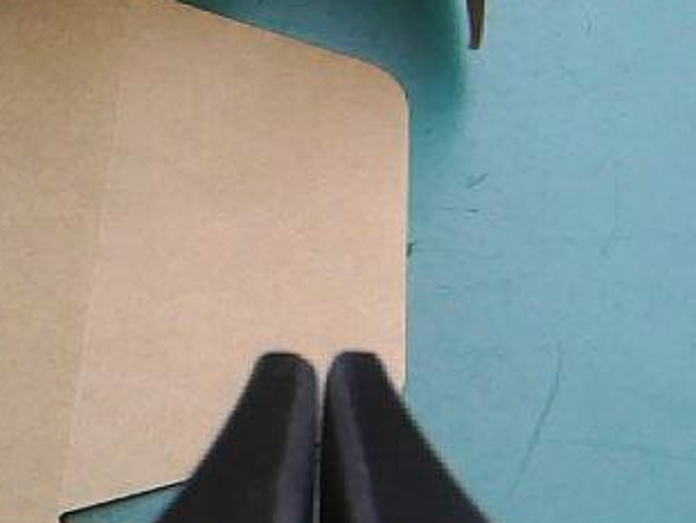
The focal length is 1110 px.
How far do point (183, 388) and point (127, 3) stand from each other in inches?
5.46

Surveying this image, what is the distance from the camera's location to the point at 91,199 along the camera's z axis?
357mm

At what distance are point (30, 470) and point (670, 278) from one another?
201 millimetres

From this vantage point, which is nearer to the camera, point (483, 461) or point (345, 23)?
point (483, 461)

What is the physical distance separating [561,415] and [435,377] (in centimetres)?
3.8

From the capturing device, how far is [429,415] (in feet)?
1.11

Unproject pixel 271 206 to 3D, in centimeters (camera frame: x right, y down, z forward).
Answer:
(-2.5, -1.8, 35.8)

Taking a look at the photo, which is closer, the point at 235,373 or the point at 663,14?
the point at 235,373

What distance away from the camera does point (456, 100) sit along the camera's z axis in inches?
14.71

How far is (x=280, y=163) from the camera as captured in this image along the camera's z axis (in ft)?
1.19

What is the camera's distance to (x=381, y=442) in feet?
0.33

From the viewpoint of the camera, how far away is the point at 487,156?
0.37 metres

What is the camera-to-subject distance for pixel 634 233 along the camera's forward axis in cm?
35.9

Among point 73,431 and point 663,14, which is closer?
point 73,431

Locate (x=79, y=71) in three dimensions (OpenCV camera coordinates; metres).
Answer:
(-0.091, -0.065, 0.372)

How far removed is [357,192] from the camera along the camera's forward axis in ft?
1.18

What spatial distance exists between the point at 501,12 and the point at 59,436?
7.97 inches

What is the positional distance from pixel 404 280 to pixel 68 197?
0.365ft

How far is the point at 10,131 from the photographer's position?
0.36 meters

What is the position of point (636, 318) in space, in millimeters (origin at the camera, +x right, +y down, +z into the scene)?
(88, 17, 350)

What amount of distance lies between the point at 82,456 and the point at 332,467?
24.5 cm
